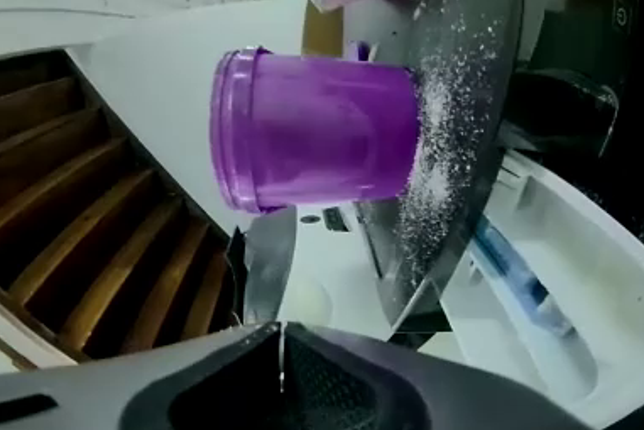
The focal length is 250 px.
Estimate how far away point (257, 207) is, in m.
0.23
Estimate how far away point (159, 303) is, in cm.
120.5
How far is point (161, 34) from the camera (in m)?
1.32
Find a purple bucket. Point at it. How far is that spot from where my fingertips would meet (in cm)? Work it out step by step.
Where the fingertips would meet: at (270, 321), depth ≈ 10.7 cm
Purple bucket: at (305, 129), depth ≈ 19.1 cm
Ahead = object depth - fingertip depth = 19.1 - 10.7 = 8.4 cm
Right of the fingertips ≈ 2.1 cm
Down from the fingertips ≈ -10.8 cm
Straight-line distance = √(ahead² + right² + down²) = √(8.4² + 2.1² + (-10.8)²) = 13.8 cm
